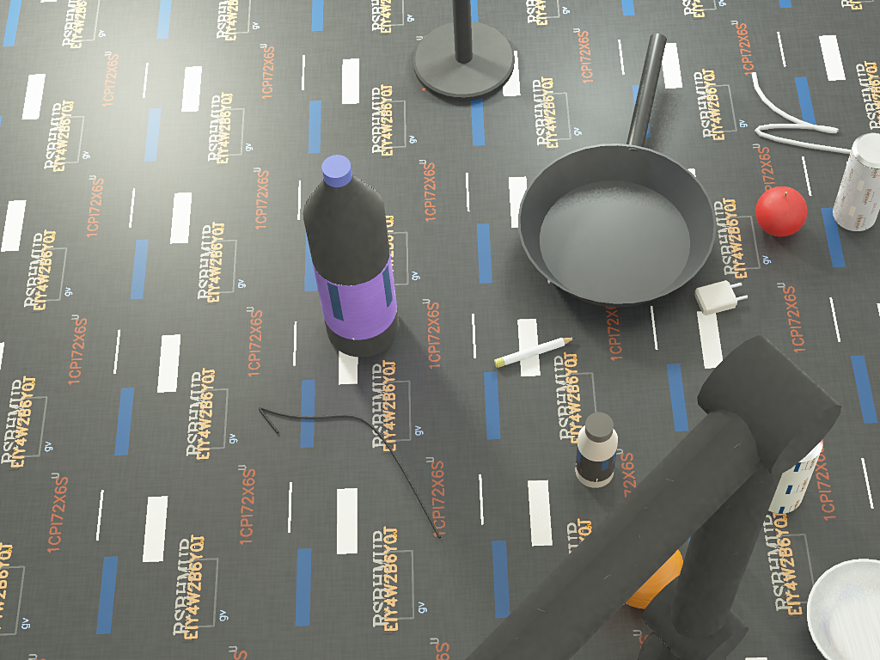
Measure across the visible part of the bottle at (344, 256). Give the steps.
Real span: about 8.5 cm
Edge pixels: (313, 263), (389, 248)
Apparent span = sqrt((389 - 313)^2 + (263 - 248)^2) = 77 px
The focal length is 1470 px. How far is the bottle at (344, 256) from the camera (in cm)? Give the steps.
Distance = focal length * real span / apparent span = 1470 * 8.5 / 77 = 162.3 cm
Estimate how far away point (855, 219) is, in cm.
179.3
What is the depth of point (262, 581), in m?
1.608
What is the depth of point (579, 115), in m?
1.934
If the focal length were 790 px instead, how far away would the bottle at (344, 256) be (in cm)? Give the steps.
Distance = focal length * real span / apparent span = 790 * 8.5 / 77 = 87.2 cm
